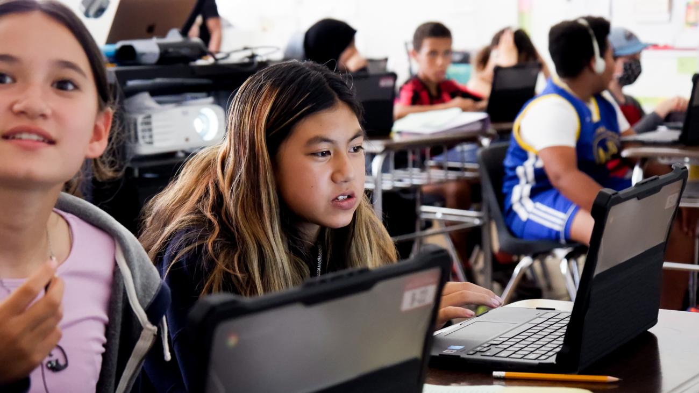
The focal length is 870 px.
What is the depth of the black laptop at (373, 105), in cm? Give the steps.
Edge pixels: (373, 73), (373, 138)
Real size across the view ≈ 25.8 cm
Size in the image = 138 - 73 = 65 px
Depth = focal length · real size / size in the image = 870 · 25.8 / 65 = 345.3 cm
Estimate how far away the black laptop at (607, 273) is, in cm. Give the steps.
Edge pixels: (450, 368), (686, 169)
Real size across the view ≈ 41.7 cm
Size in the image = √((686 - 450)² + (368 - 169)²) = 309 px
Depth = focal length · real size / size in the image = 870 · 41.7 / 309 = 117.4 cm
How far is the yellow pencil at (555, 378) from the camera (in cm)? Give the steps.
Edge pixels: (492, 374), (620, 379)
Real size across the view ≈ 16.3 cm
Size in the image = √((620 - 492)² + (379 - 374)²) = 128 px
Depth = focal length · real size / size in the image = 870 · 16.3 / 128 = 110.8 cm
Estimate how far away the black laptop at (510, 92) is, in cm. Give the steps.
Edge pixels: (512, 66), (512, 121)
Real size across the view ≈ 27.9 cm
Size in the image = 121 - 66 = 55 px
Depth = focal length · real size / size in the image = 870 · 27.9 / 55 = 441.3 cm
